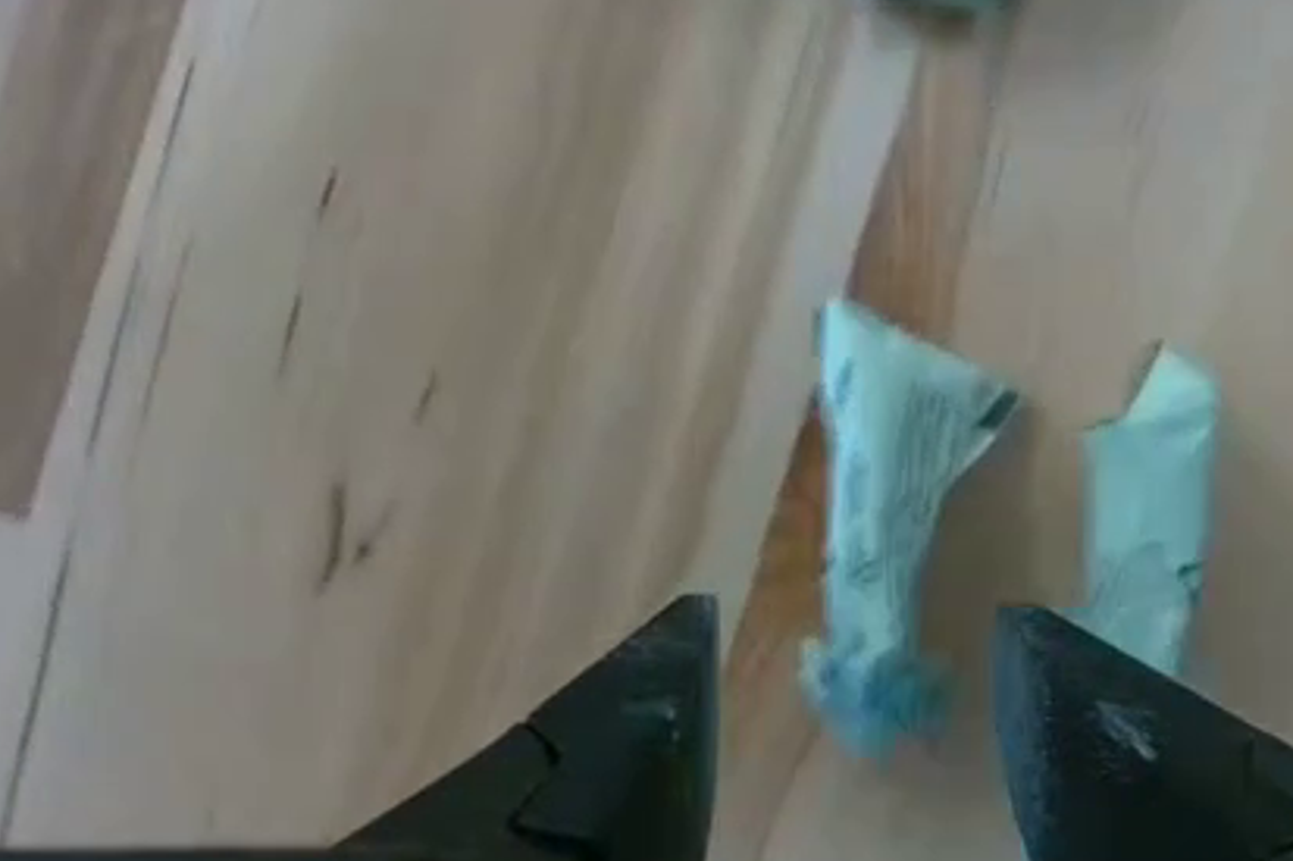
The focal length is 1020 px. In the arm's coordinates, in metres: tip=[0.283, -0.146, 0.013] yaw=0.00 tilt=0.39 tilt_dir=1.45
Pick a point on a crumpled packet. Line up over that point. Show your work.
Crumpled packet: at (884, 518)
Going straight down, the gripper lands at: (863, 647)
Error right in the image ≈ 0.002 m
Error up in the image ≈ 0.014 m
Image right, in the arm's axes = (cos(yaw), sin(yaw)) = (cos(0.00), sin(0.00)) = (1.000, 0.000)
Image up, in the arm's axes = (-sin(yaw), cos(yaw)) = (0.000, 1.000)
Move = error right × image right + error up × image up = 0.002 × (1.000, 0.000) + 0.014 × (0.000, 1.000) = (0.002, 0.014) m
New position = tip + move = (0.283, -0.146) + (0.002, 0.014) = (0.285, -0.132) m
Length of the move = √(0.002² + 0.014²) = 0.014 m
Lined up before the move (within 0.02 m)? 0.014 < 0.02, so yes
